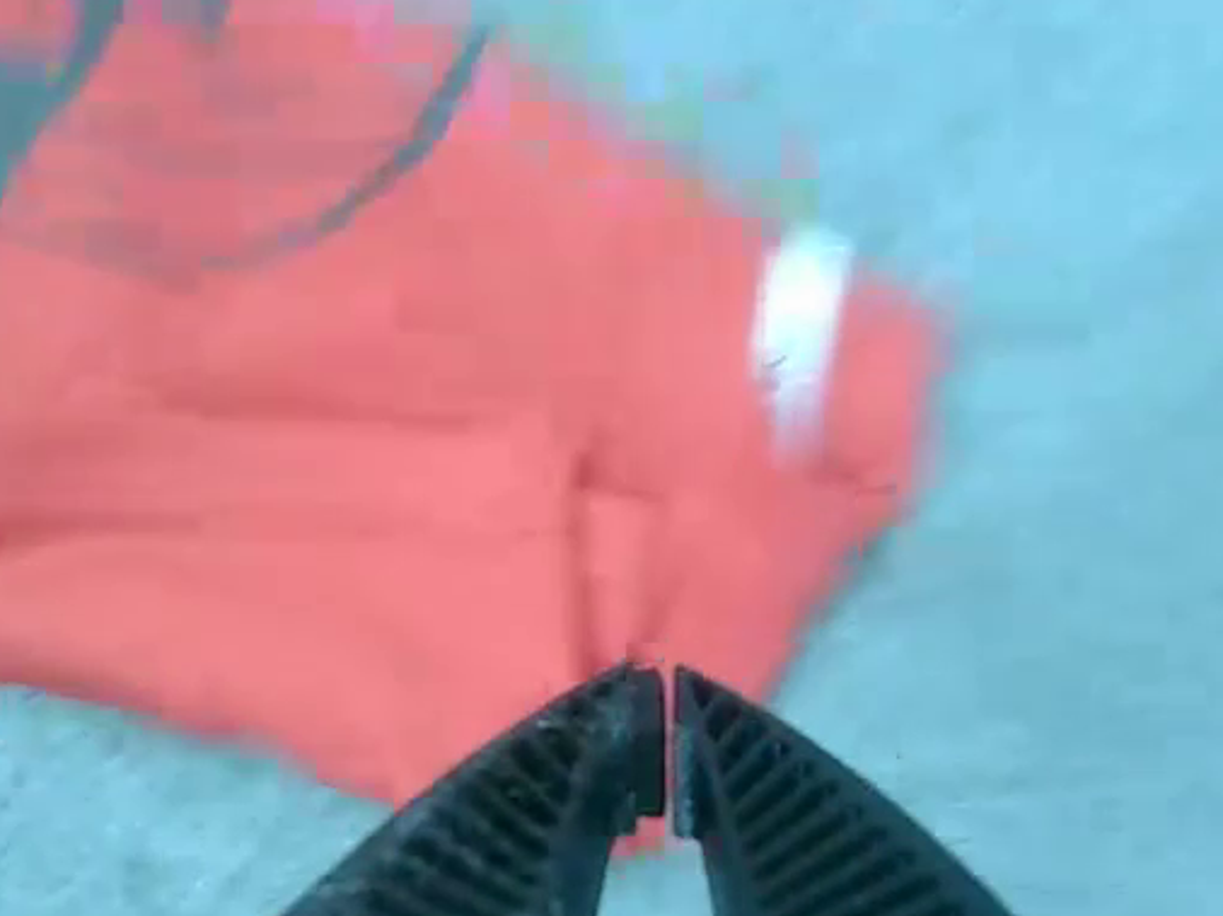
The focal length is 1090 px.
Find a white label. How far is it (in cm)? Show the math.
Location: (803, 337)
Edges: (774, 423), (818, 225)
Size in the image = √((818 − 774)² + (423 − 225)²) = 203 px
True size ≈ 4.2 cm
Distance from the camera = focal length × true size / size in the image = 1090 × 4.2 / 203 = 22.6 cm
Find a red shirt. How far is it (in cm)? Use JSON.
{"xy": [431, 494], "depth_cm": 21.6}
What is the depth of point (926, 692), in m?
0.250
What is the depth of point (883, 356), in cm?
23.6
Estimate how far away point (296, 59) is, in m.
0.199
